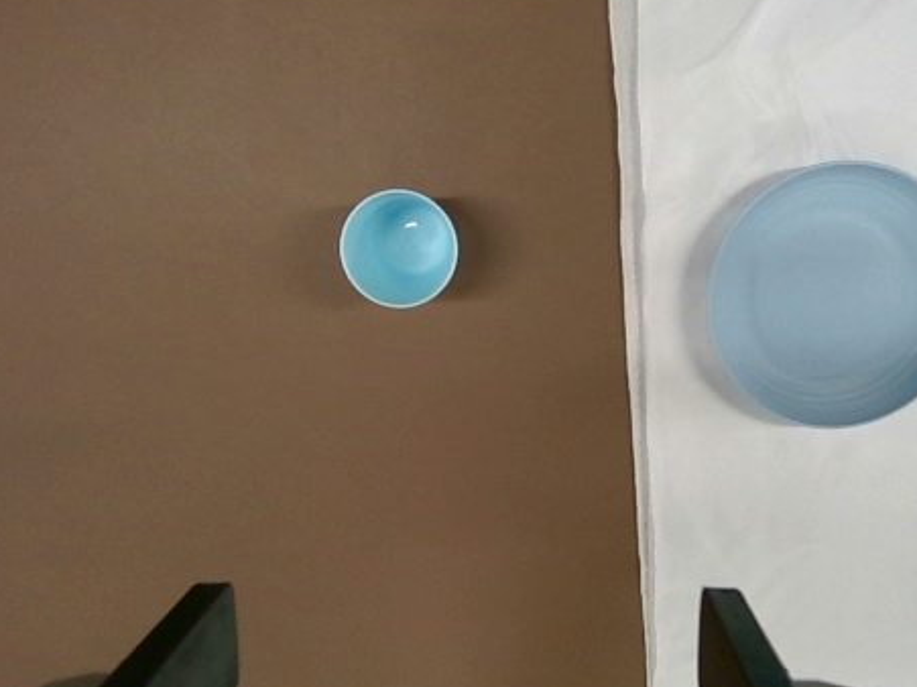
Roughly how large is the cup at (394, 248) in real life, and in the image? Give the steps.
True size ~ 8.4 cm
Opposite edges: (340, 248), (458, 248)
Apparent size = 458 - 340 = 118 px
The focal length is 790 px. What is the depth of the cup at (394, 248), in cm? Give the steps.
Distance from the camera = focal length * true size / apparent size = 790 * 8.4 / 118 = 56.2 cm
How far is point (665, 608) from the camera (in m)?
0.636
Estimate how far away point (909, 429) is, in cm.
61.2
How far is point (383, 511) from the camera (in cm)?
62.2
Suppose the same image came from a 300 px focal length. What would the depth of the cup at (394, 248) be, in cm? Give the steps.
Distance from the camera = focal length * true size / apparent size = 300 * 8.4 / 118 = 21.4 cm
